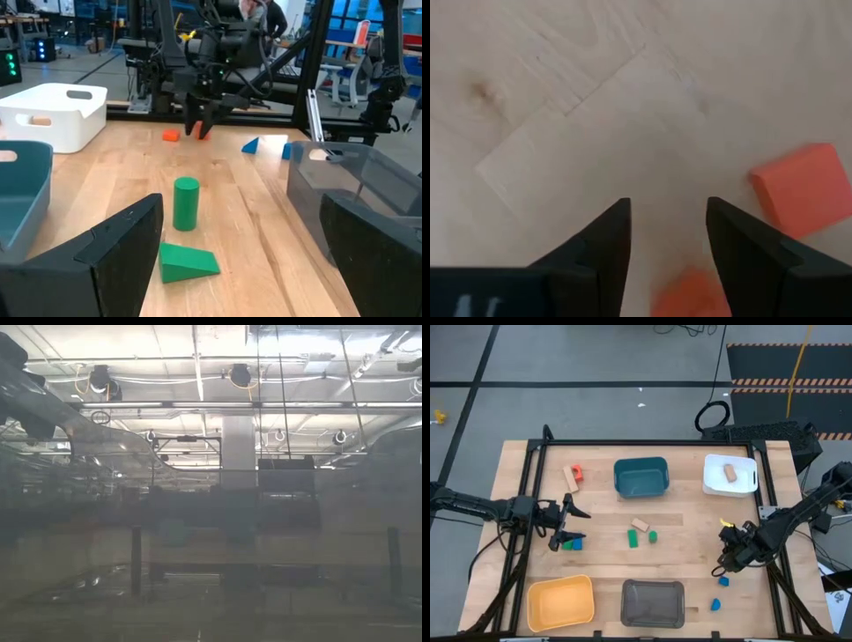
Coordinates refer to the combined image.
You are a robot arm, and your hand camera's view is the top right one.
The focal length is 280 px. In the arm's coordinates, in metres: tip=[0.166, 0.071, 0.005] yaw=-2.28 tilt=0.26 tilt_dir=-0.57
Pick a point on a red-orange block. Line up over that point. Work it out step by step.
Red-orange block: pixel (692, 295)
Spot straight below the gripper: (665, 199)
Error right in the image ≈ 0.012 m
Error up in the image ≈ -0.043 m
Image right, in the arm's axes = (cos(yaw), sin(yaw)) = (cos(-2.28), sin(-2.28)) = (-0.651, -0.759)
Image up, in the arm's axes = (-sin(yaw), cos(yaw)) = (0.759, -0.651)
Move = error right × image right + error up × image up = 0.012 × (-0.651, -0.759) + (-0.043) × (0.759, -0.651) = (-0.040, 0.019) m
Goal = tip + move = (0.166, 0.071) + (-0.040, 0.019) = (0.126, 0.090) m
Length of the move = √((-0.040)² + 0.019²) = 0.044 m
Lined up to begin with (within 0.02 m)? 0.044 ≥ 0.02, so no
